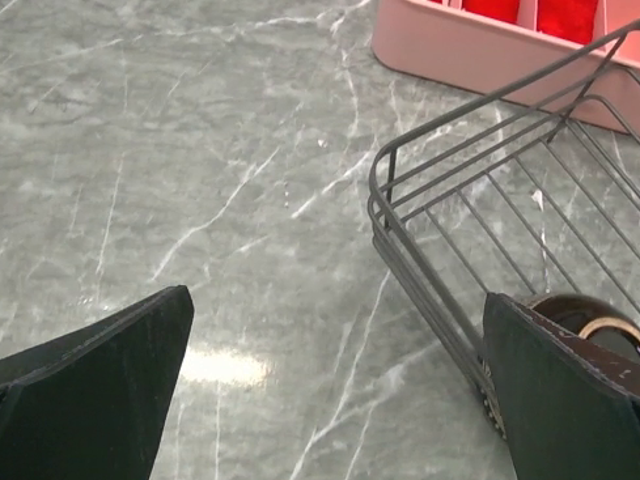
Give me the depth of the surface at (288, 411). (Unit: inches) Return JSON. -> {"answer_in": 12.7}
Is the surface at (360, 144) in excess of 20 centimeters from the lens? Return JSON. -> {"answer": true}
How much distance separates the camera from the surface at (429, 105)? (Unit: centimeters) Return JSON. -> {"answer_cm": 42.1}
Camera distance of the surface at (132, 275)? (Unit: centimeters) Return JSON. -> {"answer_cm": 34.2}
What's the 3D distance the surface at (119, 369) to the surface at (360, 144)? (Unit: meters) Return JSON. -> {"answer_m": 0.317}
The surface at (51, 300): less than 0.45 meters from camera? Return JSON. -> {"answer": true}
